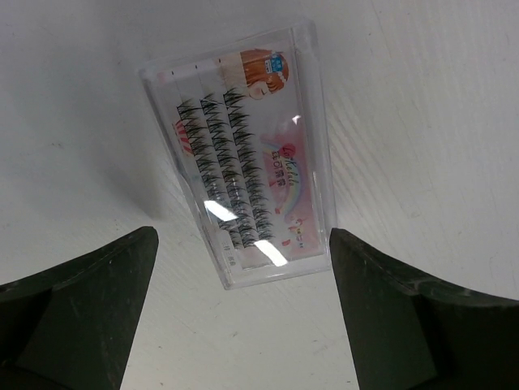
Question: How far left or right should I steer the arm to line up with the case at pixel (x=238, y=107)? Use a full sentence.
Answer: The lateral offset of the case at pixel (x=238, y=107) from the gripper fingertips is 0.1 cm left.

